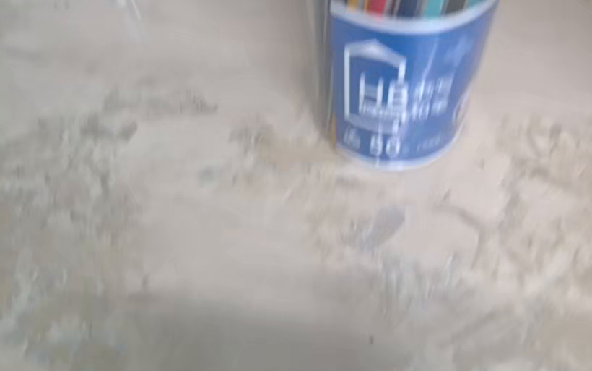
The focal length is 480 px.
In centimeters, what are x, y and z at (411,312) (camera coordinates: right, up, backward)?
(4.0, -4.1, -16.5)

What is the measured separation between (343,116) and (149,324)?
0.322ft

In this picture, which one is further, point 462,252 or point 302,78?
point 302,78

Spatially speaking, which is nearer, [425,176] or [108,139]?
[425,176]

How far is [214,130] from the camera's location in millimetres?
216

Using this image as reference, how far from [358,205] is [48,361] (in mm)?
117

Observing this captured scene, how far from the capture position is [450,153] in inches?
7.75

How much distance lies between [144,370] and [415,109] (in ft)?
0.402

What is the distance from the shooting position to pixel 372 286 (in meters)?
0.171

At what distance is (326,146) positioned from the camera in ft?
0.672

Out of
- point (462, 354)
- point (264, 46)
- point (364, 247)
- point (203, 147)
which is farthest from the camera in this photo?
point (264, 46)

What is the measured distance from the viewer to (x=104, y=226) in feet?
0.647

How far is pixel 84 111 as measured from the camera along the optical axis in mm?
231

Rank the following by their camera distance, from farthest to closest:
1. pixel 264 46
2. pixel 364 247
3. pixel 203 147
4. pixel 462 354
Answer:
1. pixel 264 46
2. pixel 203 147
3. pixel 364 247
4. pixel 462 354

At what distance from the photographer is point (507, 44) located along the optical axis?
0.227m

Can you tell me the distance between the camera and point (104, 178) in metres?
0.210

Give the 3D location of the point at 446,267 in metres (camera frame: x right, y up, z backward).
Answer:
(0.055, -0.028, -0.171)

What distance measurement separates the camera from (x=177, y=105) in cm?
22.7

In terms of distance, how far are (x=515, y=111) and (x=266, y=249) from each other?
12.2 cm

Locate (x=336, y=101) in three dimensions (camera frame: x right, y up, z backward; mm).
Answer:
(16, 30, -183)

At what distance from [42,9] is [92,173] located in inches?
4.78

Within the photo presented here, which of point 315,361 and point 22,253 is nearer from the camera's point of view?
point 315,361

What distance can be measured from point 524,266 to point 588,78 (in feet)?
0.330
